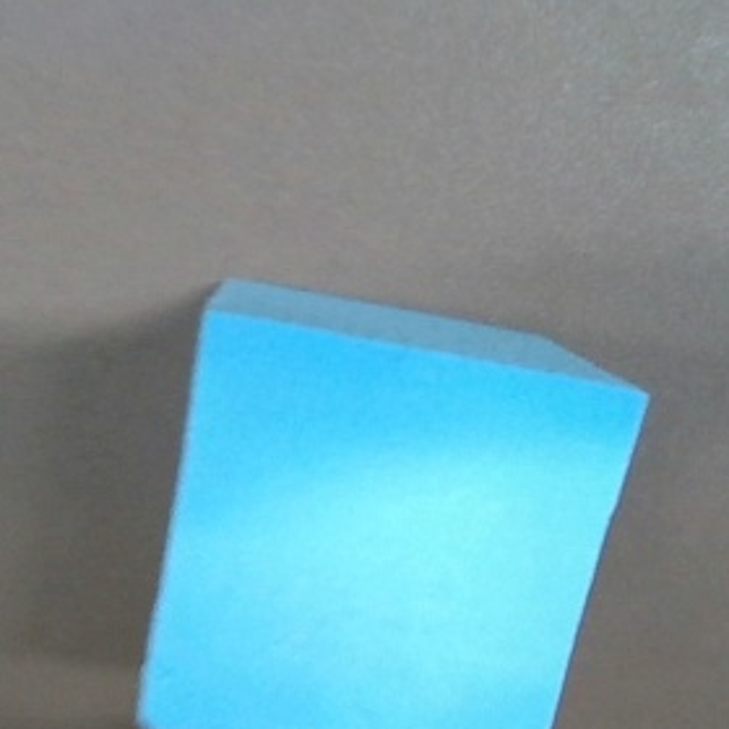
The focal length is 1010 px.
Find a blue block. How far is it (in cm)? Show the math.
Location: (397, 495)
Endpoints: (176, 505), (592, 575)
Size in pixels = √((592 − 176)² + (575 − 505)²) = 422 px
Real size ≈ 5.5 cm
Distance = focal length × real size ÷ size in pixels = 1010 × 5.5 ÷ 422 = 13.2 cm
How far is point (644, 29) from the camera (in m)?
0.166
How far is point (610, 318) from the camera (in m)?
0.178
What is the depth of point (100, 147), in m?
0.172
